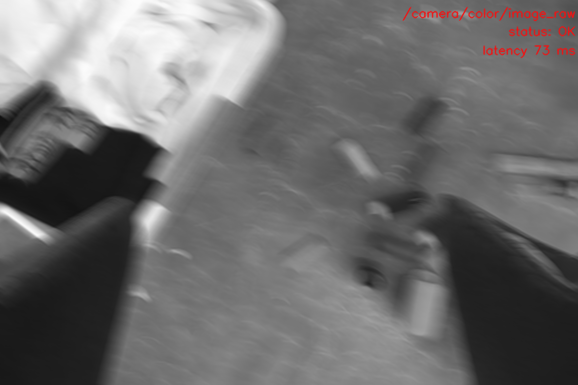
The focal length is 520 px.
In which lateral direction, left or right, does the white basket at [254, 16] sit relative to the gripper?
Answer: left
